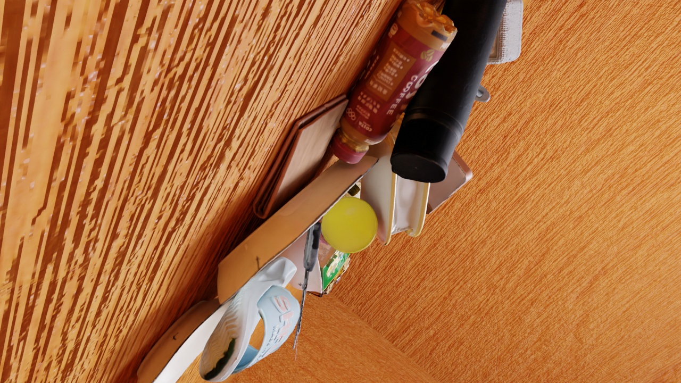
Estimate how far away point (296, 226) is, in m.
0.54
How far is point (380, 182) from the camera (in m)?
0.64
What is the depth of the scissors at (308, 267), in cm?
60.6
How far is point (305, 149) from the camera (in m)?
0.47
